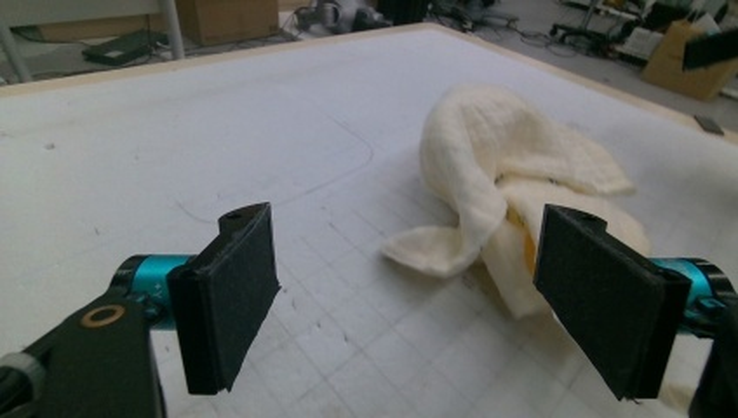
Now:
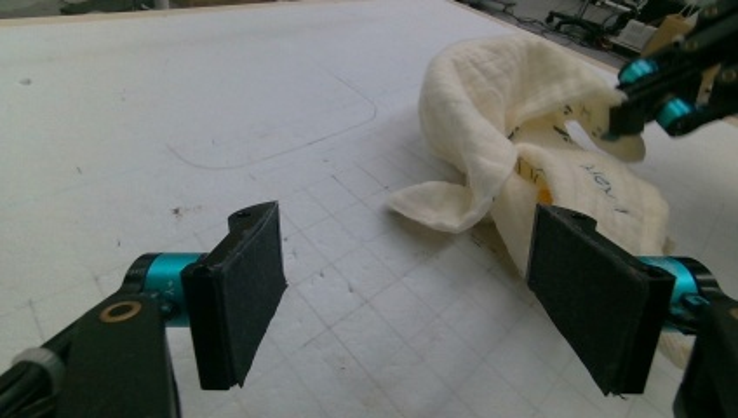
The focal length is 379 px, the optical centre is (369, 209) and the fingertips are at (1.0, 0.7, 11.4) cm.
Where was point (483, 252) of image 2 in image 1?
[475, 295]
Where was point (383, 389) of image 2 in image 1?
out of view
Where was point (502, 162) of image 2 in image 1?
[492, 215]
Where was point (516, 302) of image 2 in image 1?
[506, 345]
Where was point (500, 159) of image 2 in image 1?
[491, 211]
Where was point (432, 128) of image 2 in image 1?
[431, 168]
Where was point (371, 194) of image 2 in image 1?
[366, 240]
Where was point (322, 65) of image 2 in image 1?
[322, 109]
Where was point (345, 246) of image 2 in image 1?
[341, 295]
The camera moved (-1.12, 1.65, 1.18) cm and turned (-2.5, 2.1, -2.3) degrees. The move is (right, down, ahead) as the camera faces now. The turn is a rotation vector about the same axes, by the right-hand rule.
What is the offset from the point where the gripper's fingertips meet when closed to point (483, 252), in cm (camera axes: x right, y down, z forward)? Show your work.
In image 1: (475, 295)
Lens distortion: small
With the camera's turn undone = (475, 295) rotated by (2.5, -2.1, 2.3) degrees = (456, 281)
Shift in y = 281 - 252 = 29 px
Pixels from centre = 281 - 209 = 72 px
Depth = (focal length * move down - pixels from centre * move ahead) / shift = (379 * 1.65 - 72 * 1.18) / 29 = (625.35 - 84.96) / 29 = 540.39 / 29 = 18.6 cm
Right of the camera = (x - centre x) * depth / focal length = (483 - 369) * 18.6 / 379 = 5.6 cm
Down from the camera = (y - centre y) * depth / focal length = (252 - 209) * 18.6 / 379 = 2.1 cm
Offset = (right, down, depth) - fingertips = (5.6, 2.1, 18.6) - (1.0, 0.7, 11.4) = (4.6, 1.4, 7.2) cm
Is that point where the fingertips would close? no
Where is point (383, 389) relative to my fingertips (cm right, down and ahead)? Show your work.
In image 1: out of view, so can't triangulate
Estimated depth ~ 13.4 cm
Right of the camera = (x - centre x) * depth / focal length = (383 - 369) * 13.4 / 379 = 0.5 cm
Down from the camera = (y - centre y) * depth / focal length = (389 - 209) * 13.4 / 379 = 6.4 cm
Offset = (right, down, depth) - fingertips = (0.5, 6.4, 13.4) - (1.0, 0.7, 11.4) = (-0.5, 5.7, 2.0) cm
Is that point where the fingertips would close? no
